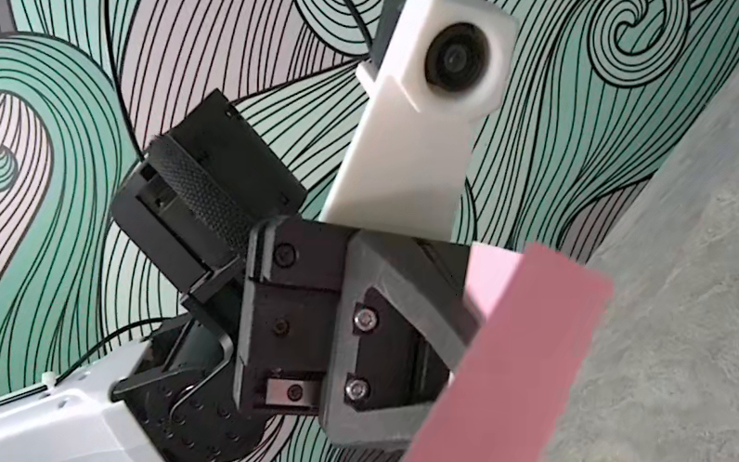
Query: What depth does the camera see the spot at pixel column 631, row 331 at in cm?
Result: It's about 51 cm away.
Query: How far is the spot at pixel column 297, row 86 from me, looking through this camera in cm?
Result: The spot at pixel column 297, row 86 sits about 65 cm away.
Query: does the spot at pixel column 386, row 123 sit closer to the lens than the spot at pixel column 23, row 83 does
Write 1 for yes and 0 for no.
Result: 1
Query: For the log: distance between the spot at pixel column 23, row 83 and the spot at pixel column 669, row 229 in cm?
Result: I'd say 61 cm.
